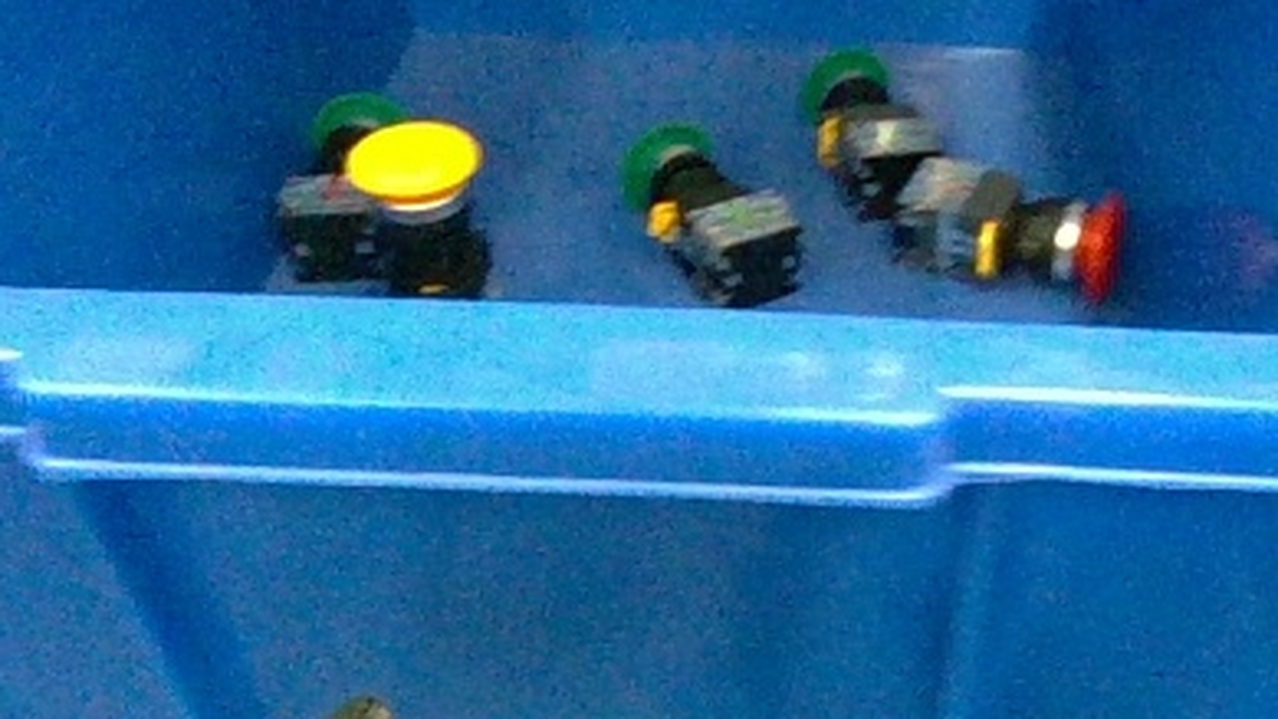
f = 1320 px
**Estimate how far the yellow button near 415,159 lies from the red button near 1092,247 in the physical scene. I need it in centimetres. Digits only.**
22.5

**I'm curious how wide the yellow button near 415,159 is. I need it in centimetres. Digits only.**
4.3

**Depth to the yellow button near 415,159, please. I need it in centimetres. Digits only.**
41.9

